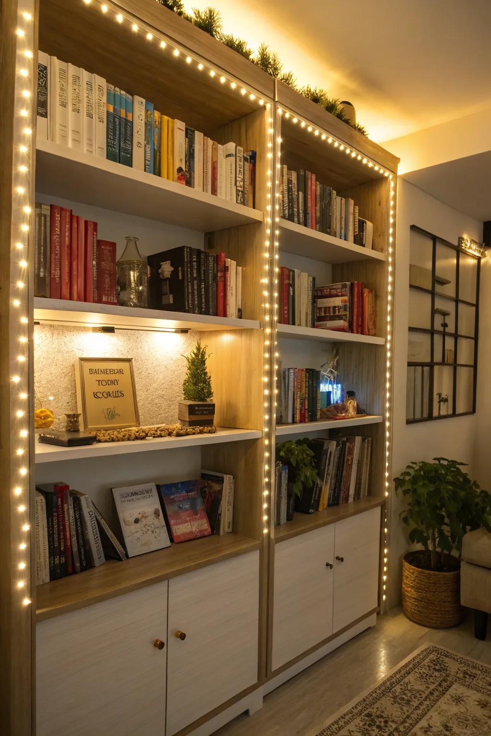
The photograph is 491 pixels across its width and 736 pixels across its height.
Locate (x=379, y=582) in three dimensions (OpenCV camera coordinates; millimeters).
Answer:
(692, 1106, 2645)

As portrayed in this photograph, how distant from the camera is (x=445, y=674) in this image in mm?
2176

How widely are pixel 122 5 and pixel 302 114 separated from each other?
33.6 inches

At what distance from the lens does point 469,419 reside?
3.57 meters

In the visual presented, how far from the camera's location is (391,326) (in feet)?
8.71

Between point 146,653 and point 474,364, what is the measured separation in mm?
2983

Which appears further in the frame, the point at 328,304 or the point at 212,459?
the point at 328,304

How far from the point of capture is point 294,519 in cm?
222

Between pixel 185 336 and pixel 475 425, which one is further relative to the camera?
pixel 475 425

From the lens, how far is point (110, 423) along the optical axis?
1673 millimetres

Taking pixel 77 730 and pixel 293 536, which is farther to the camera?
pixel 293 536

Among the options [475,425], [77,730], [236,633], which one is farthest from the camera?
[475,425]

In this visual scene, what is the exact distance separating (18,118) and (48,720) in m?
1.51

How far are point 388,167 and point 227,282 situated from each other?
1289 mm

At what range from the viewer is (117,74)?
1.69 m

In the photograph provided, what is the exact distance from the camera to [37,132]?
1.32 metres

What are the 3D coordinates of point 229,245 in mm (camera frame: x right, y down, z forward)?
(-62, -484, 2033)

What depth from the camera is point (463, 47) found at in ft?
6.63

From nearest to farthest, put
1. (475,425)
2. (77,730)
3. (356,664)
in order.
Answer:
(77,730)
(356,664)
(475,425)

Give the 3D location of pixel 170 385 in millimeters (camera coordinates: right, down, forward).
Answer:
(-292, 68, 2004)

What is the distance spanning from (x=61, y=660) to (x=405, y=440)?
81.3 inches

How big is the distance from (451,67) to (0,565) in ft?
8.04

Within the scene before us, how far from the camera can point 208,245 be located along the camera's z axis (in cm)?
213
